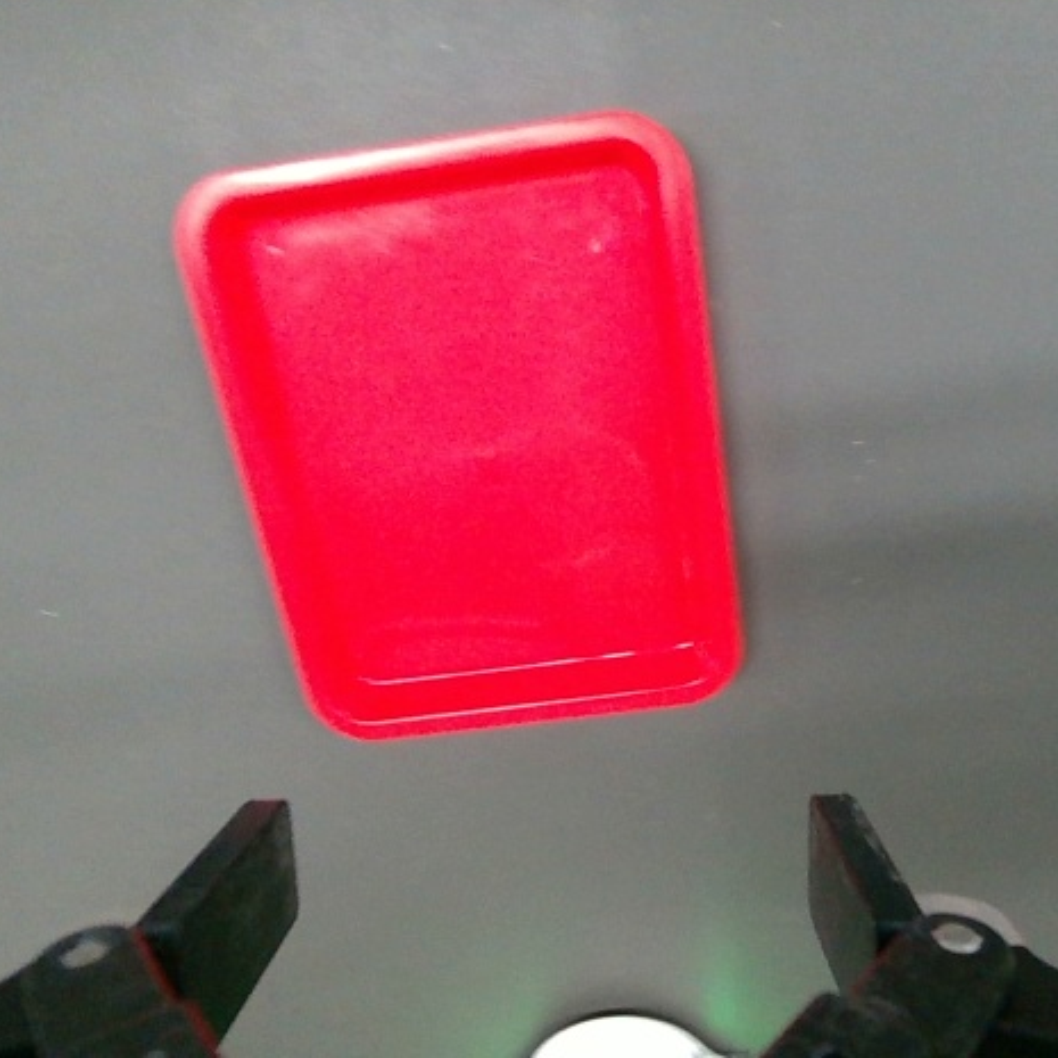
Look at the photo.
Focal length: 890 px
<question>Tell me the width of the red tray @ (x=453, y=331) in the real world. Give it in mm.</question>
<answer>269mm.</answer>
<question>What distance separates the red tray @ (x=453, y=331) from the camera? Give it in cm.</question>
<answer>49.0cm.</answer>
